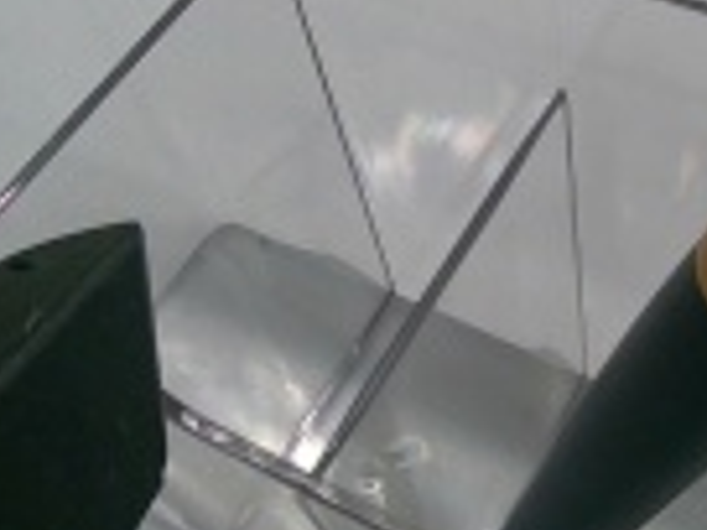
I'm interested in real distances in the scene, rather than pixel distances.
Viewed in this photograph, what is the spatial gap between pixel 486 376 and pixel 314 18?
0.08 m

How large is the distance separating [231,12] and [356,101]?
3.0 centimetres

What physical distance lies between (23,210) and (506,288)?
5.9 centimetres

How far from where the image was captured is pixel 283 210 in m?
0.18

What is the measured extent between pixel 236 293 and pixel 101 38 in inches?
2.39

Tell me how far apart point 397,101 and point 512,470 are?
0.07m

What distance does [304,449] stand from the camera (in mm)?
212

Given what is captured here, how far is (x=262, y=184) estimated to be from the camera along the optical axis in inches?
6.84

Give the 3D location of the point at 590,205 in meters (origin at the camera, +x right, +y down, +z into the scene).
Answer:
(0.034, -0.009, 0.159)

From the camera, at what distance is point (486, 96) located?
0.15 m

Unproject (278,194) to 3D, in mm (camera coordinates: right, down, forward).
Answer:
(-11, -11, 180)

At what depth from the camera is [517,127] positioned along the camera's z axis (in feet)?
0.51

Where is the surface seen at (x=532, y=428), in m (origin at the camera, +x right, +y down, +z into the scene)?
(0.033, 0.029, 0.202)

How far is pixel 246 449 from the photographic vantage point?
0.12 meters

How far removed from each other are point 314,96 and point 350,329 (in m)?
0.06

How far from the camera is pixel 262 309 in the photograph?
22.4cm

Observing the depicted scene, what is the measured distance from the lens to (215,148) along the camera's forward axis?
0.16 meters

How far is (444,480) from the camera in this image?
19.9cm
